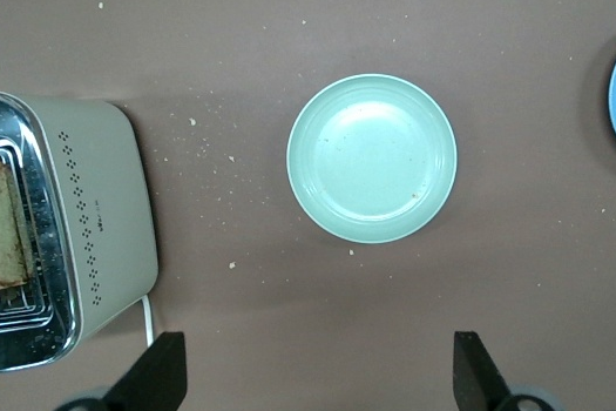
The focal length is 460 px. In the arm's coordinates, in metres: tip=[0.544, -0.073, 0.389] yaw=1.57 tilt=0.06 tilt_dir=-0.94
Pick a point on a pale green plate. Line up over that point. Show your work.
Pale green plate: pixel (371, 159)
Where the gripper would land: (357, 181)
Error right in the image ≈ 0.017 m
Error up in the image ≈ 0.027 m
Image right, in the arm's axes = (cos(yaw), sin(yaw)) = (cos(1.57), sin(1.57)) = (0.001, 1.000)
Image up, in the arm's axes = (-sin(yaw), cos(yaw)) = (-1.000, 0.001)
Move = error right · image right + error up · image up = 0.017 · (0.001, 1.000) + 0.027 · (-1.000, 0.001) = (-0.027, 0.017) m
New position = tip + move = (0.544, -0.073) + (-0.027, 0.017) = (0.517, -0.056) m
Length of the move = √((-0.027)² + 0.017²) = 0.032 m
Lined up before moving (within 0.02 m)? 0.032 ≥ 0.02, so no
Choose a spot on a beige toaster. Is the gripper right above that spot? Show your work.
Beige toaster: pixel (88, 201)
Where the gripper would land: (357, 181)
Error right in the image ≈ -0.252 m
Error up in the image ≈ 0.004 m
Image right, in the arm's axes = (cos(yaw), sin(yaw)) = (cos(1.57), sin(1.57)) = (0.001, 1.000)
Image up, in the arm's axes = (-sin(yaw), cos(yaw)) = (-1.000, 0.001)
Move = error right · image right + error up · image up = -0.252 · (0.001, 1.000) + 0.004 · (-1.000, 0.001) = (-0.004, -0.252) m
New position = tip + move = (0.544, -0.073) + (-0.004, -0.252) = (0.540, -0.325) m
Length of the move = √((-0.004)² + (-0.252)²) = 0.252 m
Lined up (within 0.02 m)? 0.252 ≥ 0.02, so no
